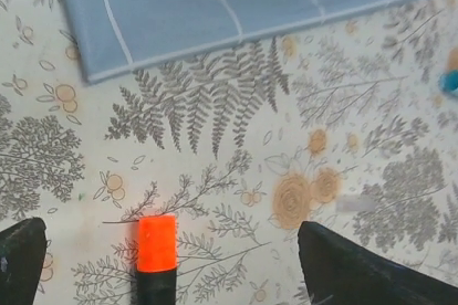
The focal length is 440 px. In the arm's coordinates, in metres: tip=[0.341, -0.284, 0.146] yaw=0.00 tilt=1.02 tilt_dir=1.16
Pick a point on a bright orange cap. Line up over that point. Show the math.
Bright orange cap: at (157, 230)
Spot straight below the gripper: (59, 214)
Offset right in the picture ≈ 0.055 m
Offset up in the picture ≈ -0.011 m
Picture right, in the arm's axes = (cos(yaw), sin(yaw)) = (cos(0.00), sin(0.00)) = (1.000, 0.000)
Picture up, in the arm's axes = (-sin(yaw), cos(yaw)) = (0.000, 1.000)
Move = offset right * picture right + offset up * picture up = 0.055 * (1.000, 0.000) + (-0.011) * (0.000, 1.000) = (0.055, -0.011) m
New position = tip + move = (0.341, -0.284) + (0.055, -0.011) = (0.396, -0.295) m
Distance to move = sqrt(0.055^2 + (-0.011)^2) = 0.056 m
Lined up to begin with (within 0.02 m)? 0.056 >= 0.02, so no
